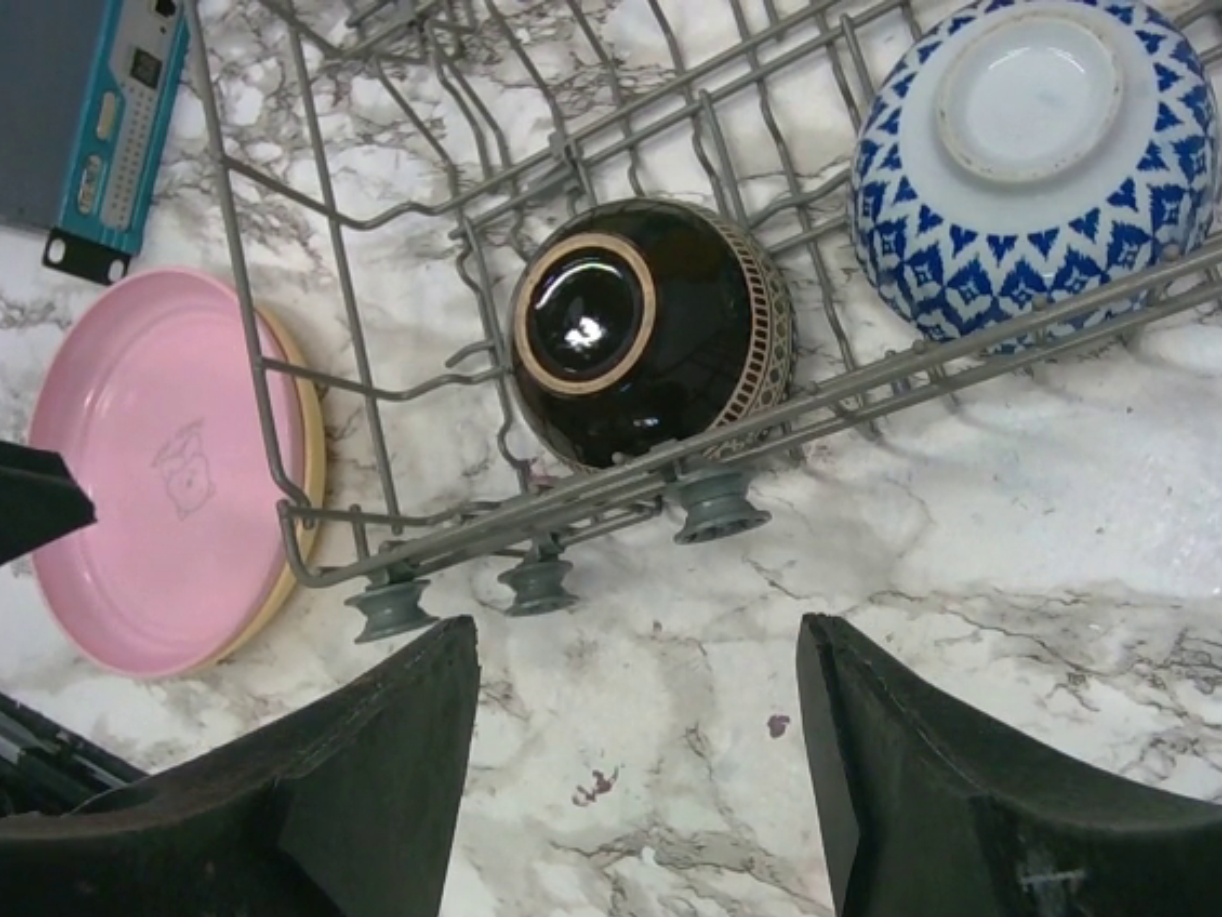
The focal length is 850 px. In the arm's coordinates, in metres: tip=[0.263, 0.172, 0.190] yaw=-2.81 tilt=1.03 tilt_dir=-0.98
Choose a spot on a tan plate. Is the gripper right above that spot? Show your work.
Tan plate: at (314, 437)
Going straight down, the gripper lands at: (852, 623)
Gap right in the picture ≈ -0.236 m
Gap up in the picture ≈ 0.085 m
Picture right, in the arm's axes = (cos(yaw), sin(yaw)) = (cos(-2.81), sin(-2.81)) = (-0.946, -0.326)
Picture up, in the arm's axes = (-sin(yaw), cos(yaw)) = (0.326, -0.946)
Move = gap right × picture right + gap up × picture up = -0.236 × (-0.946, -0.326) + 0.085 × (0.326, -0.946) = (0.251, -0.003) m
New position = tip + move = (0.263, 0.172) + (0.251, -0.003) = (0.514, 0.169) m
Distance to move = √(0.251² + (-0.003)²) = 0.251 m
Lined up (within 0.02 m)? 0.251 ≥ 0.02, so no
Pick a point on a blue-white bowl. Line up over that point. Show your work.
Blue-white bowl: at (1041, 152)
Going straight down, the gripper lands at: (852, 623)
Gap right in the picture ≈ 0.071 m
Gap up in the picture ≈ 0.130 m
Picture right, in the arm's axes = (cos(yaw), sin(yaw)) = (cos(-2.81), sin(-2.81)) = (-0.946, -0.326)
Picture up, in the arm's axes = (-sin(yaw), cos(yaw)) = (0.326, -0.946)
Move = gap right × picture right + gap up × picture up = 0.071 × (-0.946, -0.326) + 0.130 × (0.326, -0.946) = (-0.025, -0.146) m
New position = tip + move = (0.263, 0.172) + (-0.025, -0.146) = (0.238, 0.026) m
Distance to move = √((-0.025)² + (-0.146)²) = 0.148 m
Lined up before moving (within 0.02 m)? 0.148 ≥ 0.02, so no
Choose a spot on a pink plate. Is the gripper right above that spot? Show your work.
Pink plate: at (145, 401)
Going straight down, the gripper lands at: (852, 623)
Gap right in the picture ≈ -0.364 m
Gap up in the picture ≈ 0.119 m
Picture right, in the arm's axes = (cos(yaw), sin(yaw)) = (cos(-2.81), sin(-2.81)) = (-0.946, -0.326)
Picture up, in the arm's axes = (-sin(yaw), cos(yaw)) = (0.326, -0.946)
Move = gap right × picture right + gap up × picture up = -0.364 × (-0.946, -0.326) + 0.119 × (0.326, -0.946) = (0.383, 0.006) m
New position = tip + move = (0.263, 0.172) + (0.383, 0.006) = (0.646, 0.178) m
Distance to move = √(0.383² + 0.006²) = 0.383 m
Lined up (within 0.02 m)? 0.383 ≥ 0.02, so no
